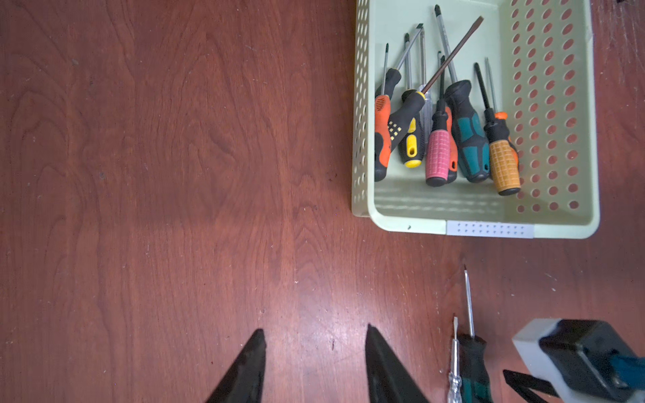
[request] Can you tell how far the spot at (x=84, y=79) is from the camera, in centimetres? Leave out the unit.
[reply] 24.1
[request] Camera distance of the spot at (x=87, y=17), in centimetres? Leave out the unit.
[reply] 24.6
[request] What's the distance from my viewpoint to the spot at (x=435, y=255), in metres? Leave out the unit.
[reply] 0.265
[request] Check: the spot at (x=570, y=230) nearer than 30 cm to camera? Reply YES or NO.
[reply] YES
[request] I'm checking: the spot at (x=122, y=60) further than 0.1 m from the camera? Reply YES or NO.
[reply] YES
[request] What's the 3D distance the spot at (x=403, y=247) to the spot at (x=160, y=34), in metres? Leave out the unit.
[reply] 0.356
